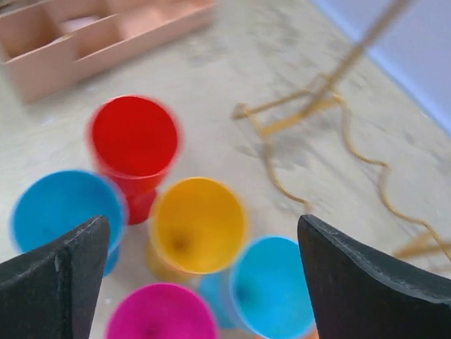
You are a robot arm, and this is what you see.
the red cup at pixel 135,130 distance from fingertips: 22.8 centimeters
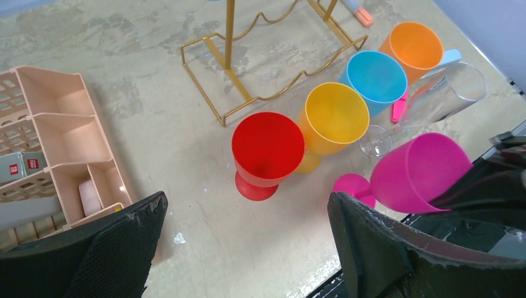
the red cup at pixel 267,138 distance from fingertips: 21.1 centimeters
